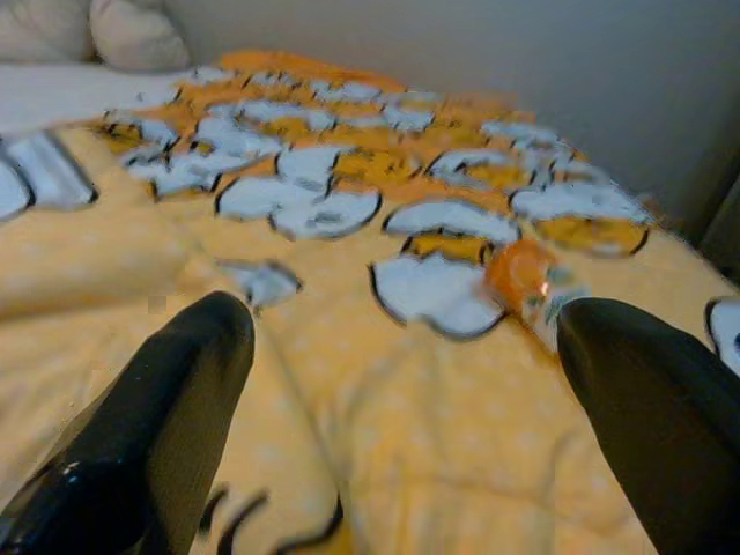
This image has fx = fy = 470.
Comparing how far the spot at pixel (279, 160) and the spot at pixel (283, 374) are from the camera, the farther is the spot at pixel (279, 160).
Looking through the camera, the spot at pixel (179, 163) is about 54.5 centimeters away.
Between the spot at pixel (480, 275) and the spot at pixel (306, 194), the greater distance from the camera belongs to the spot at pixel (306, 194).
From where the picture was taken, the spot at pixel (37, 290) is about 27.0 centimeters away.
The depth at the spot at pixel (52, 304) is 26.9 centimeters.
